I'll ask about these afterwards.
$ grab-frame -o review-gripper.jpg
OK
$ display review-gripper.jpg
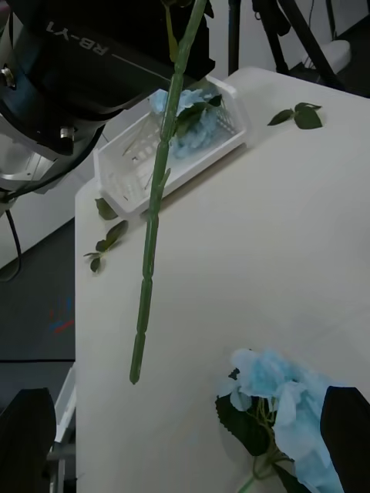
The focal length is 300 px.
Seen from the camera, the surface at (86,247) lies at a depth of 79.5 cm.
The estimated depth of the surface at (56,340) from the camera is 190.1 cm.
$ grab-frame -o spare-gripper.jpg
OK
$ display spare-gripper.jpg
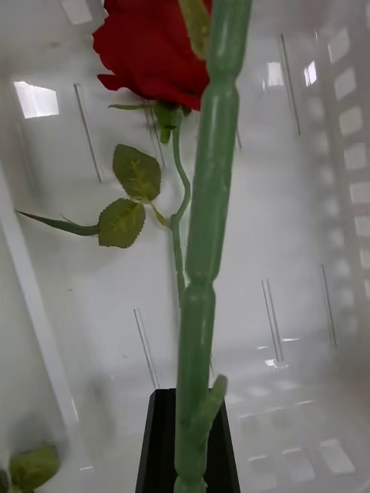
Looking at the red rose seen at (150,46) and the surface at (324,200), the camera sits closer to the red rose seen at (150,46).
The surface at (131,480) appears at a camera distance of 27.5 cm.
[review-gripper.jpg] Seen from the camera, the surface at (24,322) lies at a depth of 221.0 cm.
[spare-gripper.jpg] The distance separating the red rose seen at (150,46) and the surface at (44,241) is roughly 15.9 cm.
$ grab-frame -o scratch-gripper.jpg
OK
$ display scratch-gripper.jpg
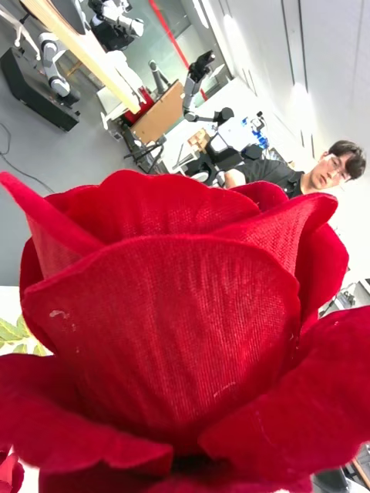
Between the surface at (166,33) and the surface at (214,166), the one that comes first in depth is the surface at (214,166).
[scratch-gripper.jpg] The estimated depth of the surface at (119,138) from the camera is 536.0 cm.
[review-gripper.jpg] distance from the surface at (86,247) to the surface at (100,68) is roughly 66.1 cm
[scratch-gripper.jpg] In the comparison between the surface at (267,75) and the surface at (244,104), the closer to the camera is the surface at (267,75).
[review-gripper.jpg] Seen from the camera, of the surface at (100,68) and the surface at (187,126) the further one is the surface at (187,126).
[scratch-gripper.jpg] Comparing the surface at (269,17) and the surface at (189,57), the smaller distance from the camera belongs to the surface at (269,17).
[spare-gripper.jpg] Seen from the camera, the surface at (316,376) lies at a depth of 25.2 cm.
